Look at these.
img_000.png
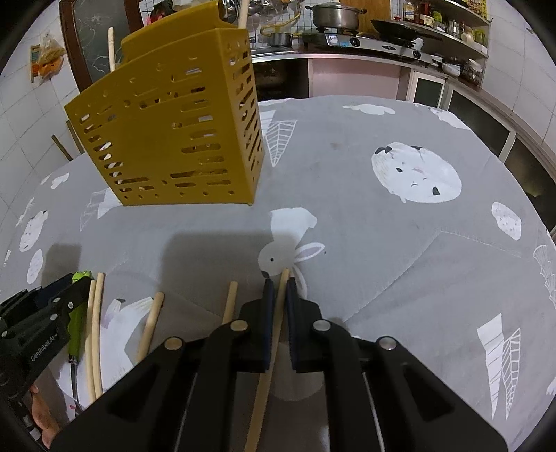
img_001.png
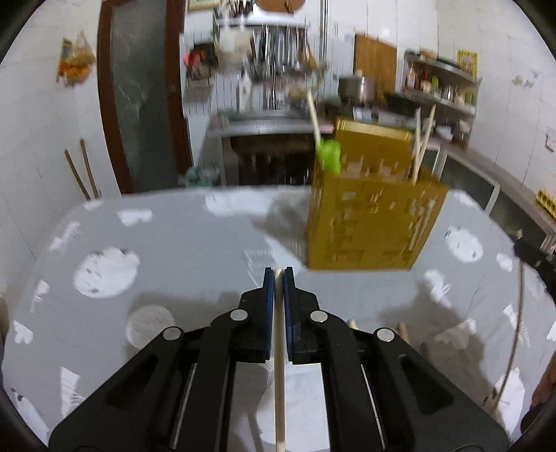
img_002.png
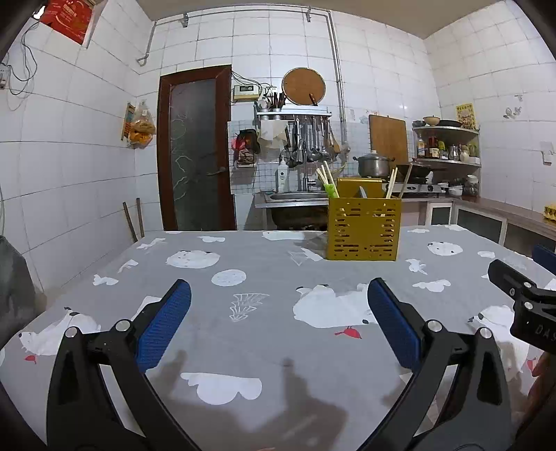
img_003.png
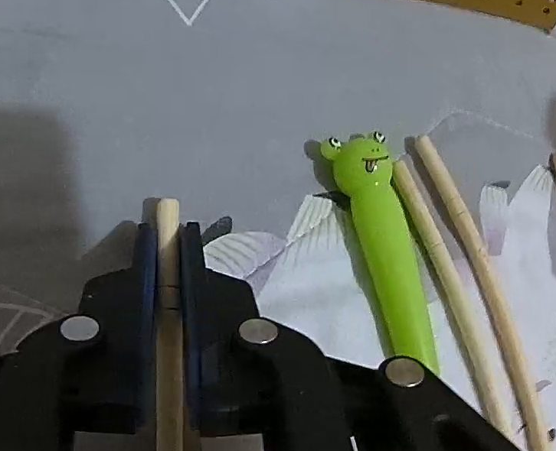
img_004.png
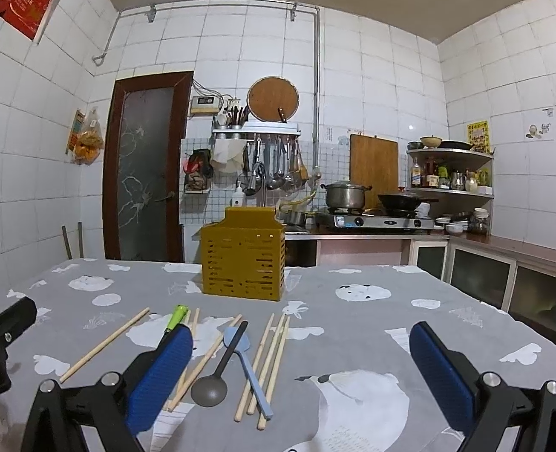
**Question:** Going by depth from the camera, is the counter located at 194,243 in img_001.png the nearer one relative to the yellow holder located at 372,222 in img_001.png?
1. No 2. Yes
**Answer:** 1.

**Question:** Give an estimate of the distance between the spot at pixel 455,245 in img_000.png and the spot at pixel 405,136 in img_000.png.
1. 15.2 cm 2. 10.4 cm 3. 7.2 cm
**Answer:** 1.

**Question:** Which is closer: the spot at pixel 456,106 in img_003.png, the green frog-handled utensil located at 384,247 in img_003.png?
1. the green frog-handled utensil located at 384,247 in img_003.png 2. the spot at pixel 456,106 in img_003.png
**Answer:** 1.

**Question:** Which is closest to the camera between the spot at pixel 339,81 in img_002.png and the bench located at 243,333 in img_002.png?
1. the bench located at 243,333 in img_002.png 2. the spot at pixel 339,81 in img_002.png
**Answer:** 1.

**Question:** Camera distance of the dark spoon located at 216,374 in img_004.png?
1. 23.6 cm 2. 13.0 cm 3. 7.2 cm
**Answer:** 1.

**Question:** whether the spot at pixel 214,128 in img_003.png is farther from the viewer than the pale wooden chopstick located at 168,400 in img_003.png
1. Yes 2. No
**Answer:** 1.

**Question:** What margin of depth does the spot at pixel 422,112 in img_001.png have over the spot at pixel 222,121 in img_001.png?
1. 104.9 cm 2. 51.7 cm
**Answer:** 2.

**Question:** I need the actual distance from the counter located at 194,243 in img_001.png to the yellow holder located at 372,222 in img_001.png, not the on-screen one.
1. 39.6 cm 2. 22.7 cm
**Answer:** 2.

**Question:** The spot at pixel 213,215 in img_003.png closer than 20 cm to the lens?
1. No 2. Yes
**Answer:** 2.

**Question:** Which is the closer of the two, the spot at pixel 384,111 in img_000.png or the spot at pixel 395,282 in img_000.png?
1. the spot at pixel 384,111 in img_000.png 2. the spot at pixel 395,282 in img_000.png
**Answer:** 2.

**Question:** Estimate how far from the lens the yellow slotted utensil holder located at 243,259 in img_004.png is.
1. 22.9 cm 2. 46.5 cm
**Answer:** 2.

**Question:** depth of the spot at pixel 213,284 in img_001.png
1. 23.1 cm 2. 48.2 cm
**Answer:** 1.

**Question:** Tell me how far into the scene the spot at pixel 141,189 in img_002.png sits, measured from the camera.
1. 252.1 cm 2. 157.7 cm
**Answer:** 2.

